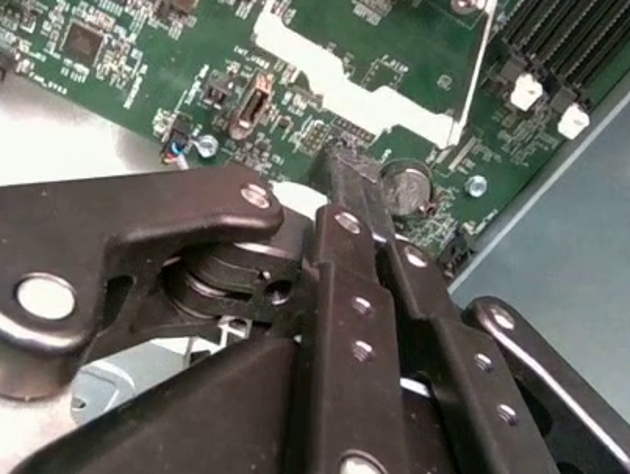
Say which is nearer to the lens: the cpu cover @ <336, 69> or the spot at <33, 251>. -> spot at <33, 251>
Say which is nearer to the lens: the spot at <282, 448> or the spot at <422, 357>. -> spot at <282, 448>
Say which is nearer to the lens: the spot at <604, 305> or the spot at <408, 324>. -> spot at <408, 324>
